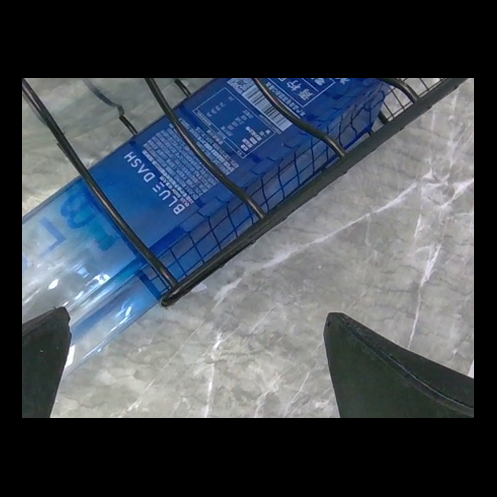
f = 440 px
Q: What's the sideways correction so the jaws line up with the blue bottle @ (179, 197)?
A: 0.9 centimeters to the left
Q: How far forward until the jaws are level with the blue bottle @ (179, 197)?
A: 7.4 centimeters
